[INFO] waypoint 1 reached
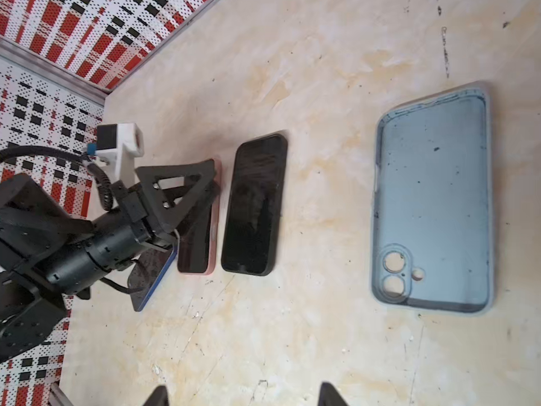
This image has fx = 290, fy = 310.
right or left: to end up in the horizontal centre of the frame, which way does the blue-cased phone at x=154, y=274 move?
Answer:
right
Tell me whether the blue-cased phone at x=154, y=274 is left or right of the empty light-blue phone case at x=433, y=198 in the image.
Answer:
left
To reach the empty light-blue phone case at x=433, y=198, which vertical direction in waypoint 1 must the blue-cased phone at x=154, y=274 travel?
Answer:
up
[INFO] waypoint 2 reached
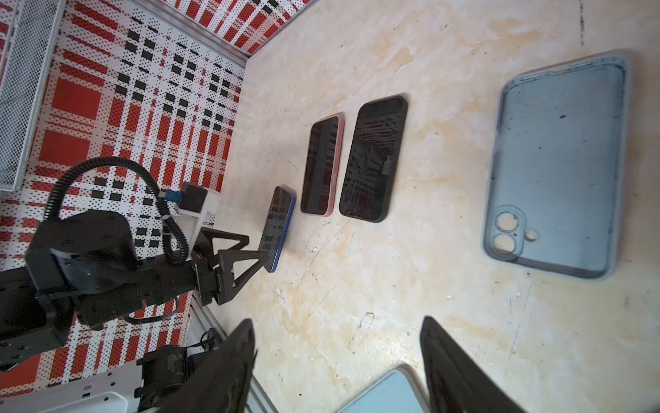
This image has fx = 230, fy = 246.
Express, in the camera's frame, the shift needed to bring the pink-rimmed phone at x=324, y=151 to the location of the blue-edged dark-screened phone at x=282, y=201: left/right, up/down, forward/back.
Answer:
7.9 centimeters to the left / 7.4 centimeters down / 6.3 centimeters forward
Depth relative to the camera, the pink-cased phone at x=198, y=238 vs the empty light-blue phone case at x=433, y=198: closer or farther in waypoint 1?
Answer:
farther
